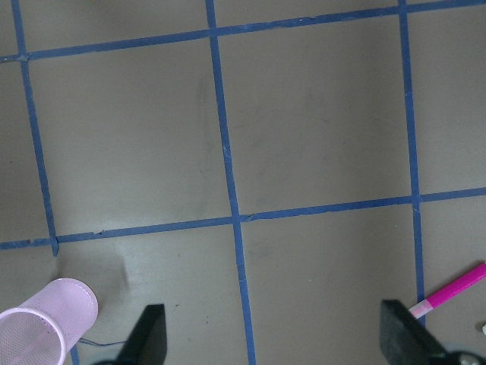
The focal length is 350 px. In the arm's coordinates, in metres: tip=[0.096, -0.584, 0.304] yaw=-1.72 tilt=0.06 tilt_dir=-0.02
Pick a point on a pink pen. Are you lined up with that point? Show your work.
Pink pen: at (448, 291)
Spot straight below the gripper: (256, 213)
Offset right in the picture ≈ 0.255 m
Offset up in the picture ≈ -0.111 m
Picture right, in the arm's axes = (cos(yaw), sin(yaw)) = (cos(-1.72), sin(-1.72)) = (-0.149, -0.989)
Picture up, in the arm's axes = (-sin(yaw), cos(yaw)) = (0.989, -0.149)
Move = offset right × picture right + offset up × picture up = 0.255 × (-0.149, -0.989) + (-0.111) × (0.989, -0.149) = (-0.148, -0.236) m
Target = tip + move = (0.096, -0.584) + (-0.148, -0.236) = (-0.052, -0.820) m
Distance to move = √((-0.148)² + (-0.236)²) = 0.279 m
Lined up (within 0.02 m)? 0.279 ≥ 0.02, so no
